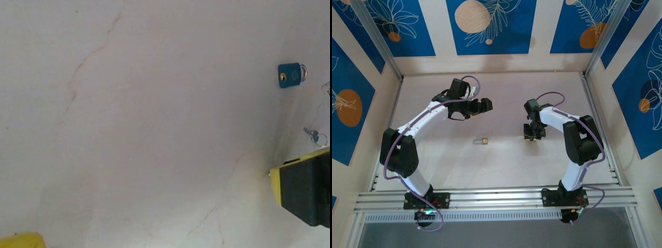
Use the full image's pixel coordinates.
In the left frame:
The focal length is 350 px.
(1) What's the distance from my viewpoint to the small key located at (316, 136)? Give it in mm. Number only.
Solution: 393
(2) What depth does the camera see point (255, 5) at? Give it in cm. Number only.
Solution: 33
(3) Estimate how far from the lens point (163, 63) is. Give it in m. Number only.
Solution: 0.27
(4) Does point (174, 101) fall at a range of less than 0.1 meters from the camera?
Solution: nope
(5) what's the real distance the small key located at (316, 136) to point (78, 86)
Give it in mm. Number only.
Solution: 283
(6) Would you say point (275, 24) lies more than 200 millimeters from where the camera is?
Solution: yep
